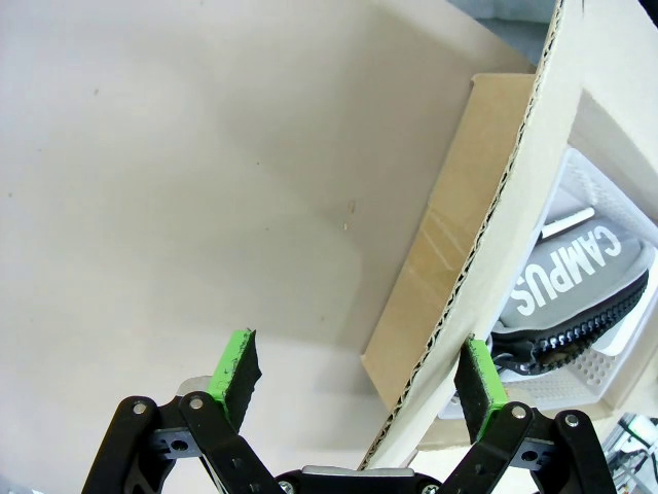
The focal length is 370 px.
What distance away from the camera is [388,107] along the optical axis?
0.244m

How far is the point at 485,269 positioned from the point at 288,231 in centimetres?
15.4

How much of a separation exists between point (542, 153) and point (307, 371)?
25.2 cm

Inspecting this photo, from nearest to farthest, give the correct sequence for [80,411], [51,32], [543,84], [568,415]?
1. [568,415]
2. [543,84]
3. [51,32]
4. [80,411]

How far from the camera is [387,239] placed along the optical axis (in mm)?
282

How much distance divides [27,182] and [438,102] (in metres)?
0.300

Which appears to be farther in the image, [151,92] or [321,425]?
[321,425]

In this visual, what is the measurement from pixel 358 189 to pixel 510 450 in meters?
0.206

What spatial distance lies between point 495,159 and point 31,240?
32.5 cm

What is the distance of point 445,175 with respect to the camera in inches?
10.52

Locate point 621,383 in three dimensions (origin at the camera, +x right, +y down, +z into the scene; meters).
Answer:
(0.383, 0.171, 0.364)

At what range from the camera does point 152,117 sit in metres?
0.206

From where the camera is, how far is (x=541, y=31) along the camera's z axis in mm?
248

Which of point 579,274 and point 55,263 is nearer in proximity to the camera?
point 55,263

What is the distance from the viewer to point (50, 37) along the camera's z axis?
0.163 metres

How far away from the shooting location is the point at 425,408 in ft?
0.507

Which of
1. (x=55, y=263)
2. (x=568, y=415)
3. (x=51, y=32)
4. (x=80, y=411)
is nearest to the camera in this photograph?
(x=568, y=415)

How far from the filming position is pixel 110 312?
0.244 meters

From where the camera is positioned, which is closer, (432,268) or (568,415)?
(568,415)

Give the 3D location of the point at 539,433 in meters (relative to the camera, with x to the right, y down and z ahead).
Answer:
(0.063, 0.054, 0.091)

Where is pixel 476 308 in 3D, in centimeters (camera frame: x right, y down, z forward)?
(5.9, 2.2, 14.2)

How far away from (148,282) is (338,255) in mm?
141

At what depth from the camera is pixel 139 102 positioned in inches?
7.89
